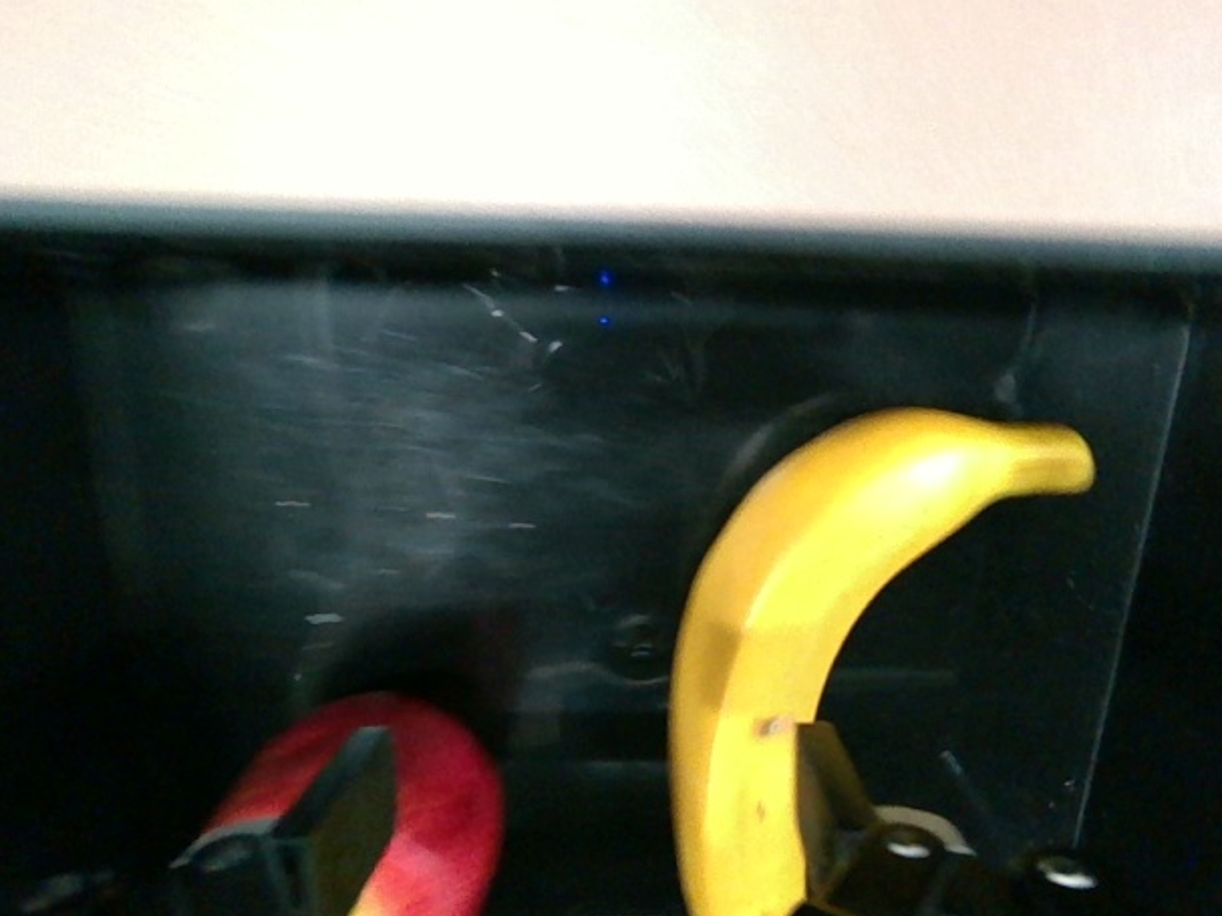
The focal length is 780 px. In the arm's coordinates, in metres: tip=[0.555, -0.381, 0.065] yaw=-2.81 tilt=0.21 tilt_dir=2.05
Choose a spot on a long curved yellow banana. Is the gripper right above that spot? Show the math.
Long curved yellow banana: pixel (874, 492)
Spot straight below the gripper: (603, 601)
Gap right in the image ≈ 0.068 m
Gap up in the image ≈ 0.042 m
Image right, in the arm's axes = (cos(yaw), sin(yaw)) = (cos(-2.81), sin(-2.81)) = (-0.946, -0.326)
Image up, in the arm's axes = (-sin(yaw), cos(yaw)) = (0.326, -0.946)
Move = gap right · image right + gap up · image up = 0.068 · (-0.946, -0.326) + 0.042 · (0.326, -0.946) = (-0.051, -0.062) m
Target = tip + move = (0.555, -0.381) + (-0.051, -0.062) = (0.504, -0.443) m
Distance to move = √((-0.051)² + (-0.062)²) = 0.080 m
Lined up (within 0.02 m)? 0.080 ≥ 0.02, so no
